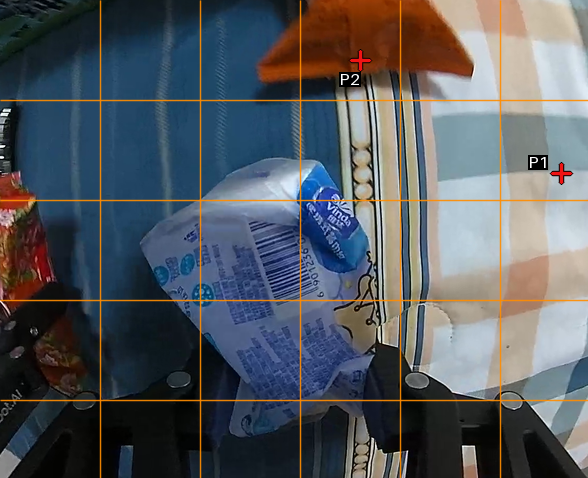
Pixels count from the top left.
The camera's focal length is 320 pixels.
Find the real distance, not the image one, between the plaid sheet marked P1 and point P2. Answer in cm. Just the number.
12.4
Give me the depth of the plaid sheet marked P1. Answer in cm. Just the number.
12.8
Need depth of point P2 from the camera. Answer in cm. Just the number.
11.9
